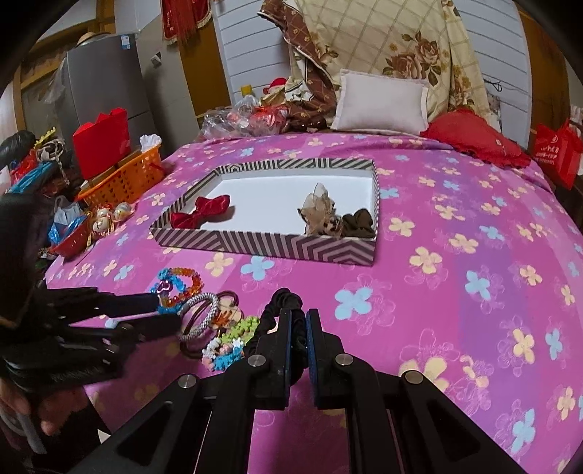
[request] Camera distance of the spot at 332,101, in mm?
[reply] Its depth is about 812 millimeters.
[request] Camera distance of the red bow at 199,212, in mm?
[reply] Its depth is about 336 millimeters.
[request] Camera distance of the orange basket at 124,179, in mm?
[reply] Its depth is about 486 millimeters.
[request] Camera distance of the striped box at 255,248, in mm?
[reply] Its depth is about 257 millimeters.
[request] Camera distance of the spot at 465,338, in mm?
[reply] Its depth is about 148 millimeters.
[request] Camera distance of the spot at 157,234, in mm?
[reply] Its depth is about 301 millimeters.
[request] What's nearer the camera in this picture, the spot at 450,115 or the spot at 171,88?
[reply] The spot at 450,115 is the nearer one.
